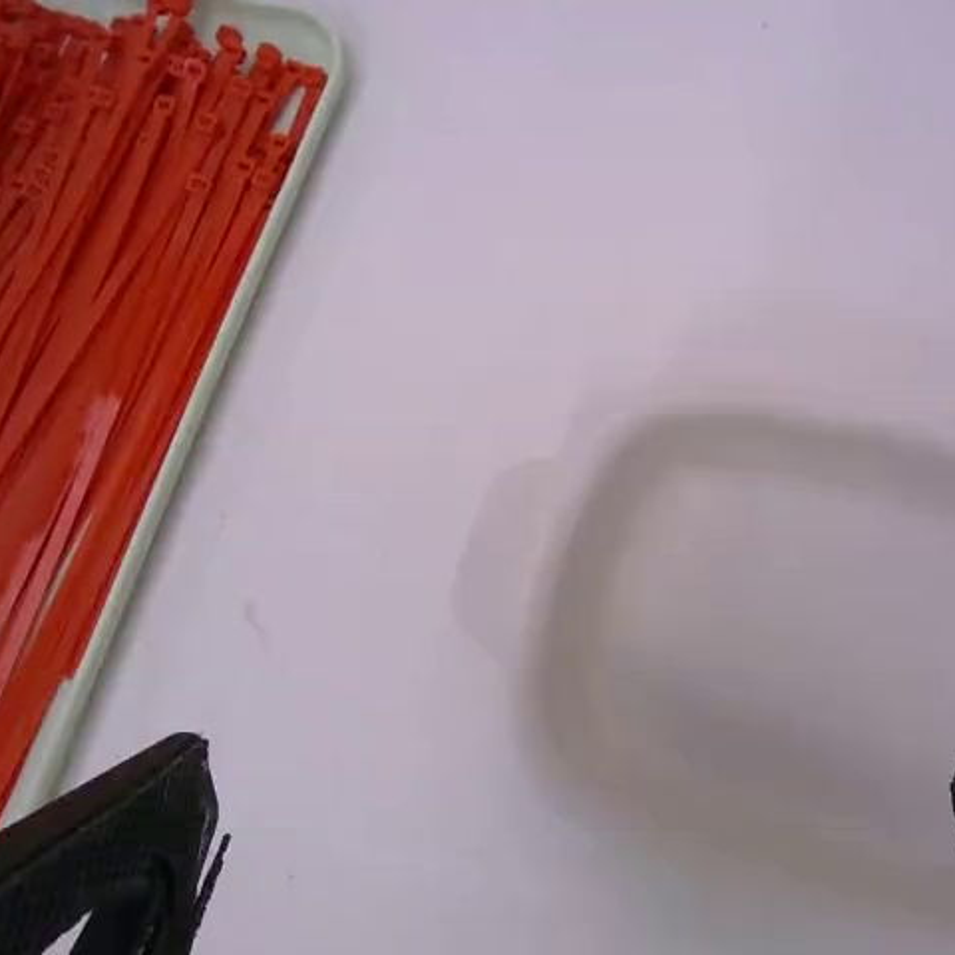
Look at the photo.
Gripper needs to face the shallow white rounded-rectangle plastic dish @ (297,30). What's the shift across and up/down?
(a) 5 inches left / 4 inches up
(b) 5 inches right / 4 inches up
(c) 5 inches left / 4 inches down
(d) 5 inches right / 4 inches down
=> a
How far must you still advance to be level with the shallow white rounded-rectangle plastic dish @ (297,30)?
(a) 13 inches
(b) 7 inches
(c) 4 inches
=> a
